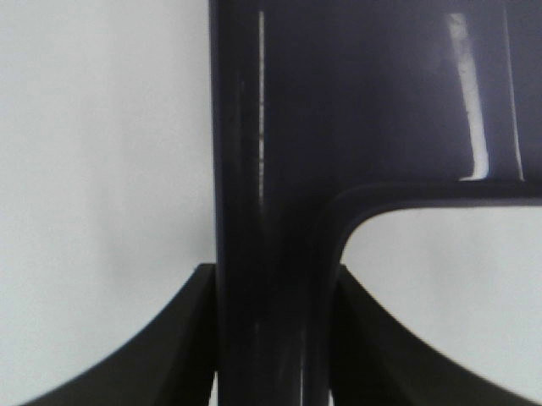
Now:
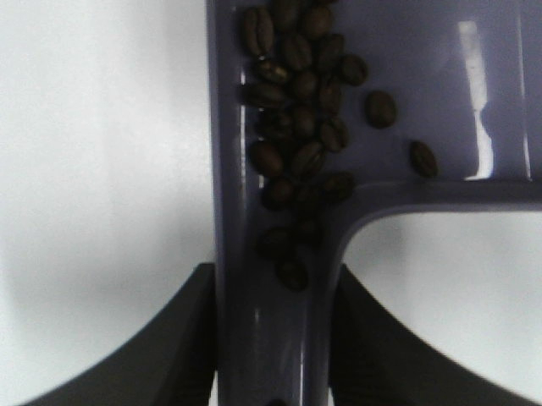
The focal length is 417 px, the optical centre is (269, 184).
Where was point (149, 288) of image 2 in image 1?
[188, 264]
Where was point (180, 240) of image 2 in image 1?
[209, 231]
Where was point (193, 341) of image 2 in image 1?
on the gripper
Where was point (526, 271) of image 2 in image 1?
[434, 249]
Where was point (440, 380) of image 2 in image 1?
on the gripper
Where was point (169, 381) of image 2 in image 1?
on the gripper
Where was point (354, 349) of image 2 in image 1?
on the gripper
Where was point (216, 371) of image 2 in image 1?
on the gripper
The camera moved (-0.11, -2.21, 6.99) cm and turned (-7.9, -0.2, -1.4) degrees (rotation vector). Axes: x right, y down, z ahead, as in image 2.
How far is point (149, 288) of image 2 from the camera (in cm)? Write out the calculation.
Same point in image 1: (188, 264)
Lens distortion: small
With the camera's turn undone = (188, 264) rotated by (7.9, 0.2, 1.4) degrees = (190, 204)
Shift in y = 204 - 288 = -84 px
Pixels from centre = 204 - 184 = 20 px
Depth = (focal length * move down - pixels from centre * move ahead) / shift = (417 * (-2.21) - 20 * 6.99) / (-84) = (-921.57 - 139.8) / (-84) = -1061.37 / (-84) = 12.6 cm
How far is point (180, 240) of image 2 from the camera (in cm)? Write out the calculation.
Same point in image 1: (209, 231)
Lens distortion: small
With the camera's turn undone = (209, 231) rotated by (7.9, 0.2, 1.4) degrees = (210, 172)
Shift in y = 172 - 240 = -68 px
Pixels from centre = 172 - 184 = -12 px
Depth = (focal length * move down - pixels from centre * move ahead) / shift = (417 * (-2.21) - (-12) * 6.99) / (-68) = (-921.57 - (-83.88)) / (-68) = -837.69 / (-68) = 12.3 cm
